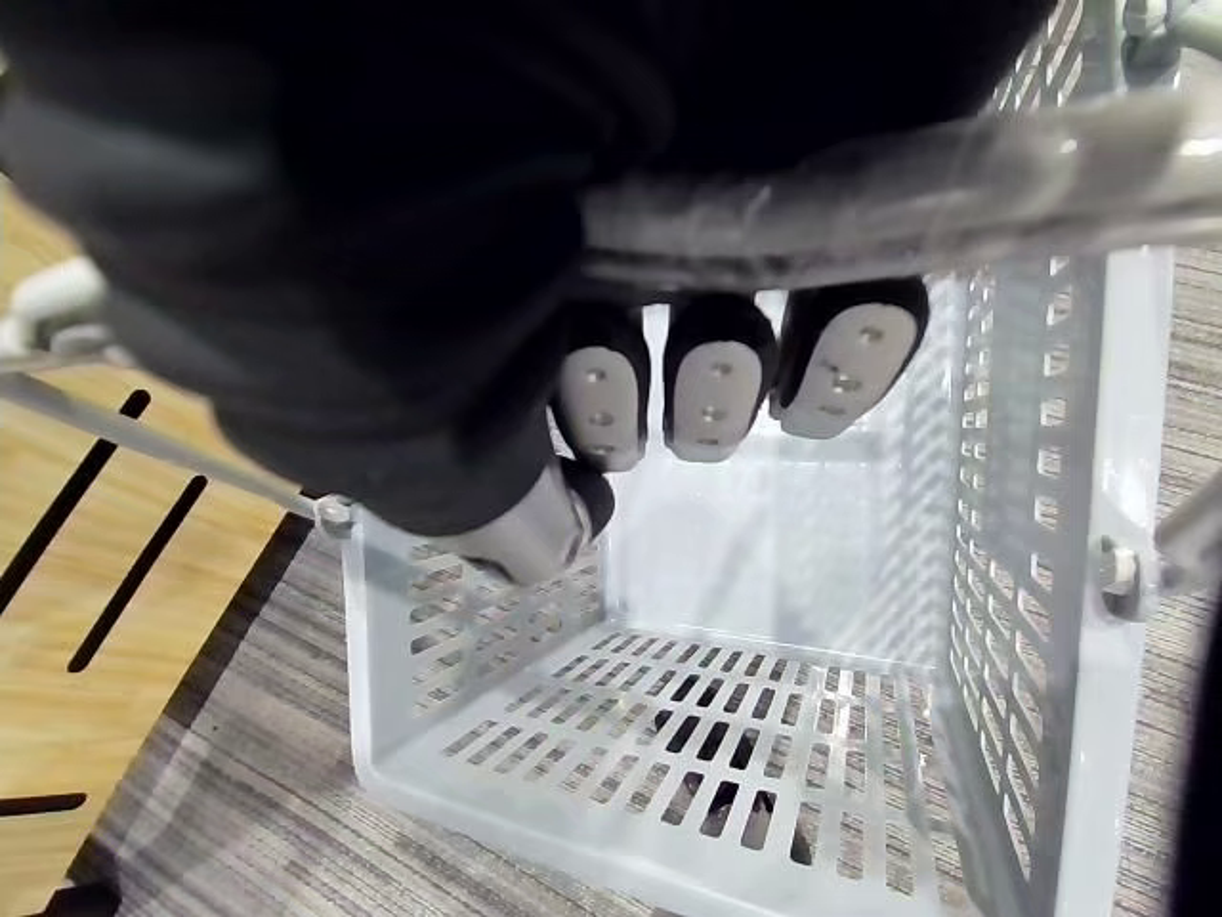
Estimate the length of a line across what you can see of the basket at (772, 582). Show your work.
Physical size ≈ 25.2 cm
Endpoints: (346, 582), (1095, 582)
Apparent size = 1095 - 346 = 749 px
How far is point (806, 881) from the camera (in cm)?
19.8
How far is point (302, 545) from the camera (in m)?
0.772
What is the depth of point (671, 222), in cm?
6.5
